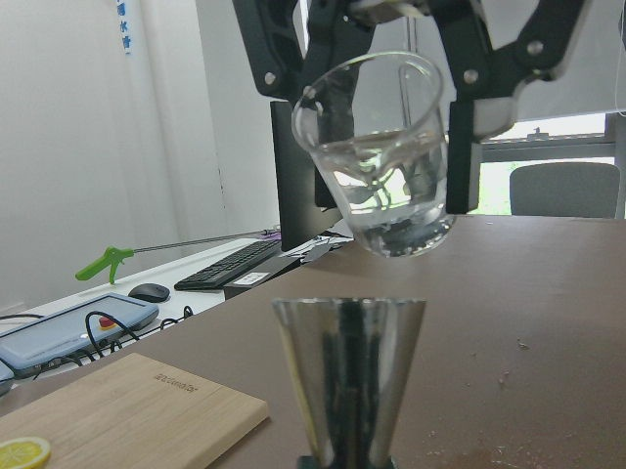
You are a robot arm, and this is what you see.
Question: Say the depth of the cup seen at (381,147). Use inches. Tell me briefly.
Answer: Roughly 8.1 inches.

Question: depth of the point at (478,432)
Use inches. Answer in a sentence.
Answer: It's about 16.1 inches away.

Question: What margin of depth does the point at (186,21) have over the point at (255,250) (inches)? Answer in a sentence.
Answer: It's 33.1 inches deeper.

Question: Which object lies further away from the lens, the jigger seen at (347,376) or the point at (348,30)? Answer in a sentence.
Answer: The point at (348,30) is deeper.

